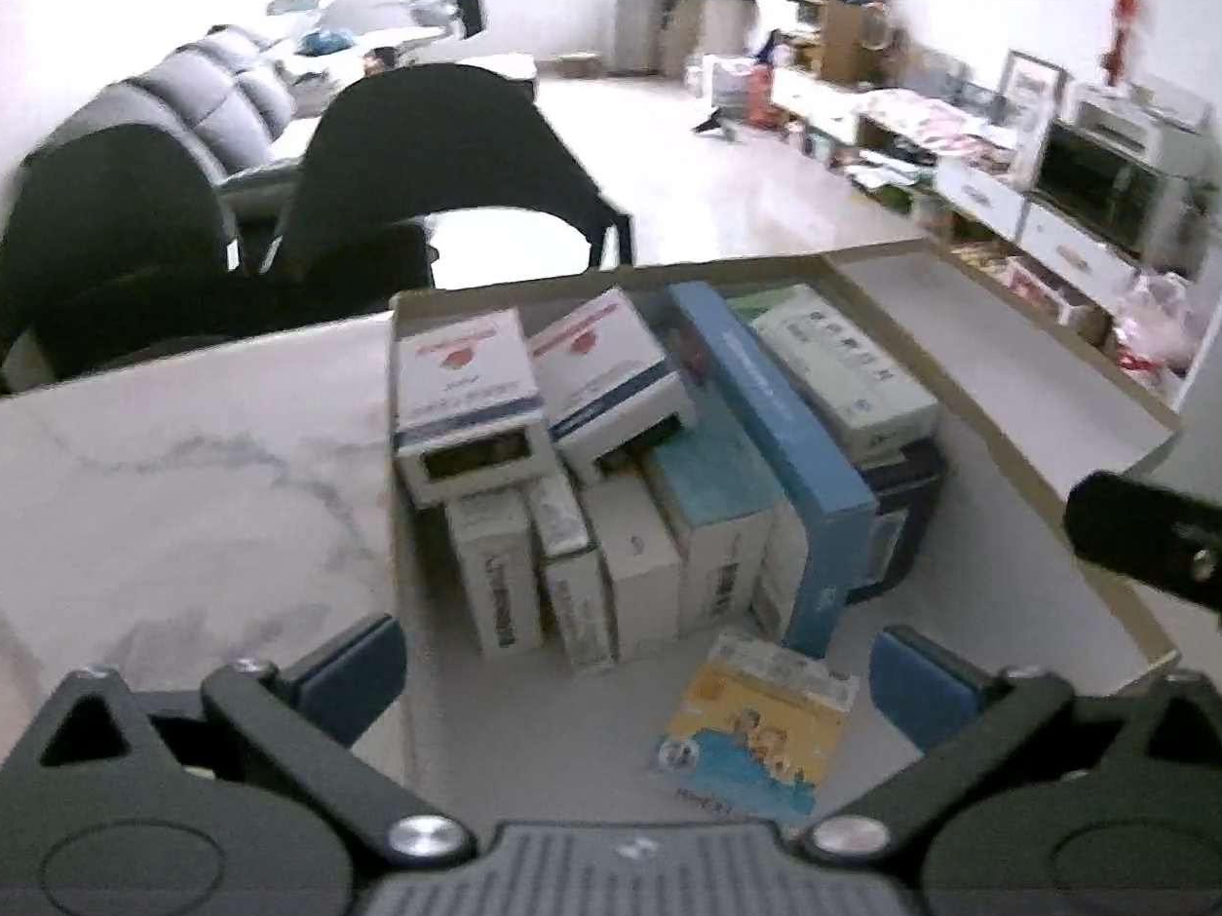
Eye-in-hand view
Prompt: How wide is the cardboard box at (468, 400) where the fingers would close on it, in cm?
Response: roughly 5.4 centimetres

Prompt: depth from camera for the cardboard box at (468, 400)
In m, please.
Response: roughly 0.259 metres

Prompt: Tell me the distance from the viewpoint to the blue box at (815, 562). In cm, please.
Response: roughly 25.1 centimetres

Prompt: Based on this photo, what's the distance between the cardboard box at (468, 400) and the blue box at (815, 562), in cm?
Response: roughly 13.7 centimetres

